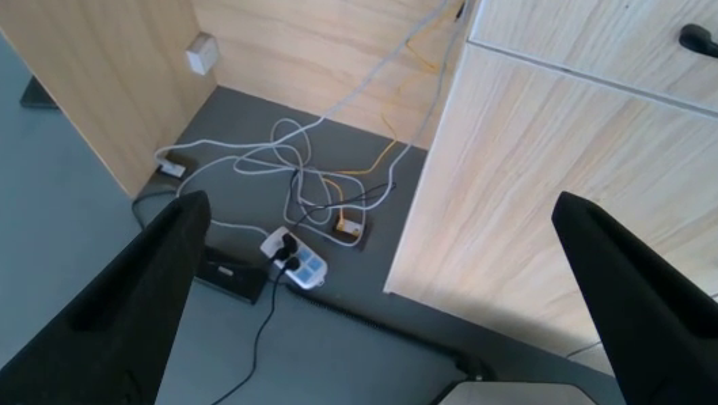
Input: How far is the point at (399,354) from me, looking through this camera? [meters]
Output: 1.003 m
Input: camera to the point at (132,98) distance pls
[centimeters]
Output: 101.8 cm
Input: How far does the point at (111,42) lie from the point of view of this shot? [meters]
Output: 0.923 m
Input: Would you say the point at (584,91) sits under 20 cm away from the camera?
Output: no
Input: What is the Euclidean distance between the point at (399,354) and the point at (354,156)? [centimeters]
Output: 51.9 cm
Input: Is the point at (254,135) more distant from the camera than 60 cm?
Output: yes
